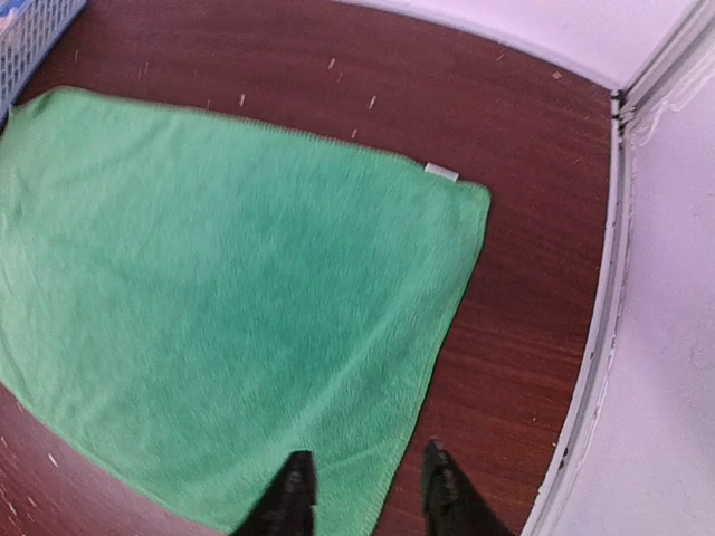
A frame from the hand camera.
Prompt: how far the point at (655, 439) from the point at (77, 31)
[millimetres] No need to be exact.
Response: About 741 mm

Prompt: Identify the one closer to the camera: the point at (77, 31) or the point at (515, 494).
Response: The point at (515, 494)

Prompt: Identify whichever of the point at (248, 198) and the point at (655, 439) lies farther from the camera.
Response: The point at (248, 198)

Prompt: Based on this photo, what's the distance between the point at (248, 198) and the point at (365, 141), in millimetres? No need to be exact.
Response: About 100 mm

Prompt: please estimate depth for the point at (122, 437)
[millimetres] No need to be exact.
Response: About 227 mm

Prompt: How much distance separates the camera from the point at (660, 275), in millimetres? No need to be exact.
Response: About 236 mm

